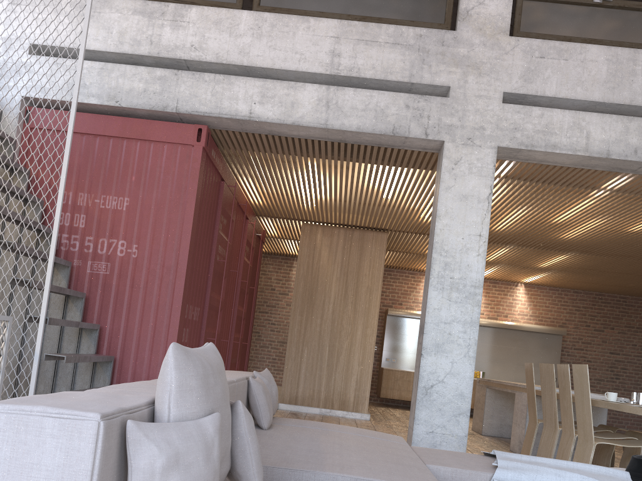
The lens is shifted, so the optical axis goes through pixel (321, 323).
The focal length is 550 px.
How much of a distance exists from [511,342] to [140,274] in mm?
9543

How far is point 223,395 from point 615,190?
6030 millimetres

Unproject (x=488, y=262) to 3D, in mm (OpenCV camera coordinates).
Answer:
(3411, -1237, 11225)

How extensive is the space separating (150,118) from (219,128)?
728 millimetres

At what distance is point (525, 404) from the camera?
709 cm

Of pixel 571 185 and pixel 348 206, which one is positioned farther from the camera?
pixel 348 206

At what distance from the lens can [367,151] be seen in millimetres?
5994

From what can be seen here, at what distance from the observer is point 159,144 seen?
5665 mm

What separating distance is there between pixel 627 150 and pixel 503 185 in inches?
55.6

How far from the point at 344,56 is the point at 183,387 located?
4.89 m

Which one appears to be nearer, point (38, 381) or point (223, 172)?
point (38, 381)

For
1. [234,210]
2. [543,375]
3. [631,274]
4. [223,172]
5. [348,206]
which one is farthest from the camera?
[631,274]

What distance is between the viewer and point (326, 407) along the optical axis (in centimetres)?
922

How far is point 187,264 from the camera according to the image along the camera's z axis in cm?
559

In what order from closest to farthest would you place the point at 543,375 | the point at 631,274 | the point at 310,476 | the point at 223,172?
the point at 310,476, the point at 543,375, the point at 223,172, the point at 631,274

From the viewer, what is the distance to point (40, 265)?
5.51m

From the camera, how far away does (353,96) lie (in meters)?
5.52

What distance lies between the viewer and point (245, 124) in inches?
223

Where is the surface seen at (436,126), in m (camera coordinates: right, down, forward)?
(1.15, -1.96, 5.48)

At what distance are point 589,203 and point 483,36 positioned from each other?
8.59ft

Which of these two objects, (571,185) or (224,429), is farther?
(571,185)

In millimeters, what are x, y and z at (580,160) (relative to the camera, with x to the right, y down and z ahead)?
(2621, -1646, 5559)

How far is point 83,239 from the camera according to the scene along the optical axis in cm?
563
